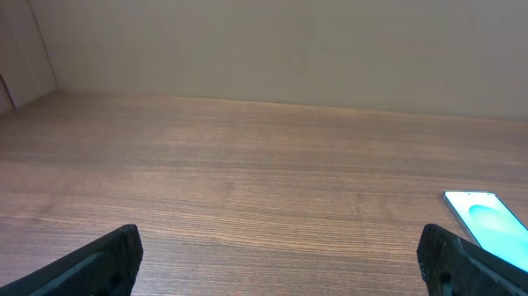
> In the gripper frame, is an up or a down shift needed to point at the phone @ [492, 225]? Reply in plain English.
Move the gripper down.
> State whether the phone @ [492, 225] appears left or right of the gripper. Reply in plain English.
Right, I think.
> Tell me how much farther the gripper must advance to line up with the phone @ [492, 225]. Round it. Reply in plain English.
18 cm or so.
